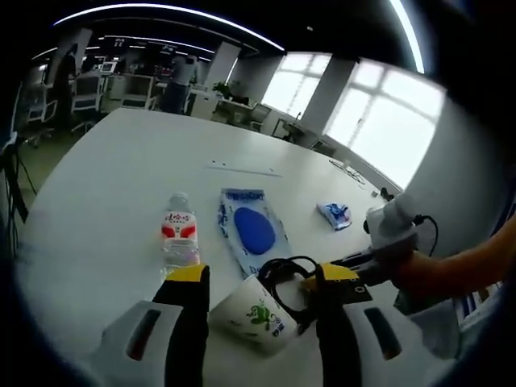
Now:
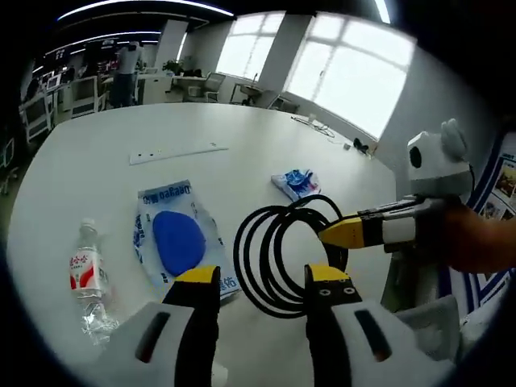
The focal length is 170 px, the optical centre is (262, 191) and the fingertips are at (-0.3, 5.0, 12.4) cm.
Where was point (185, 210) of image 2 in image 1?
[260, 210]
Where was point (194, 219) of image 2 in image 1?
[267, 218]
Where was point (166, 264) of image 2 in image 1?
[245, 244]
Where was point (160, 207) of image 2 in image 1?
[240, 204]
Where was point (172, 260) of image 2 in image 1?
[251, 241]
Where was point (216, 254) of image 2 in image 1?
[282, 245]
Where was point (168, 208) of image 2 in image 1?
[246, 206]
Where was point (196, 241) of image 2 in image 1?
[268, 233]
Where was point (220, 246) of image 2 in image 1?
[285, 240]
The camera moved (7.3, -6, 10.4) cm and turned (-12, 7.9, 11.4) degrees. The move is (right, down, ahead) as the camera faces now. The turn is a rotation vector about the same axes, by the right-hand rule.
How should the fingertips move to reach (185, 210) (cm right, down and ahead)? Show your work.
Match in image 1: (260, 210)
Lens distortion: too large to triangulate
Depth by eye ≈ 26.2 cm
Right of the camera ≈ -12.9 cm
Down from the camera ≈ 3.2 cm
Offset = (right, down, depth) - fingertips = (-12.9, 3.2, 26.2) - (-0.3, 5.0, 12.4) = (-12.6, -1.8, 13.8) cm
Would the fingertips close on that exact spot? no
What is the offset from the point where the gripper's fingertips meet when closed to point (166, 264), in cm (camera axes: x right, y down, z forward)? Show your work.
Match in image 1: (245, 244)
Lens distortion: too large to triangulate
Depth by eye ≈ 18.2 cm
Right of the camera ≈ -12.6 cm
Down from the camera ≈ 9.6 cm
Offset = (right, down, depth) - fingertips = (-12.6, 9.6, 18.2) - (-0.3, 5.0, 12.4) = (-12.3, 4.6, 5.8) cm
Would the fingertips close on that exact spot? no
